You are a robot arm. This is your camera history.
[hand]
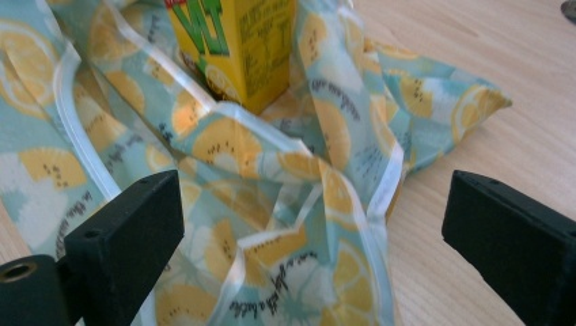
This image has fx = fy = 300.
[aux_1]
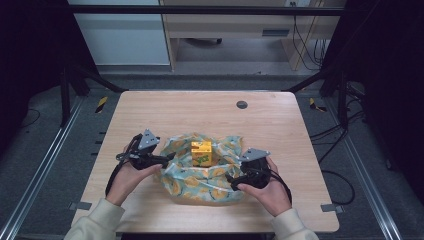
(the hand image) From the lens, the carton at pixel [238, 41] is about 14.3 centimeters away.
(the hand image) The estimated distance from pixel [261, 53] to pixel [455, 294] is 16.5 centimeters.
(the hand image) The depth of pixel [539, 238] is 6.3 centimeters.
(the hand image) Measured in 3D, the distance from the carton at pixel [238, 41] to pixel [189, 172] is 7.5 centimeters.
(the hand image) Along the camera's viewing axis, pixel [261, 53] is 16.1 centimeters out.
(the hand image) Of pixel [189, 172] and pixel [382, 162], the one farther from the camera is pixel [189, 172].
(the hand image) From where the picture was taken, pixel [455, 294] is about 15.3 centimeters away.
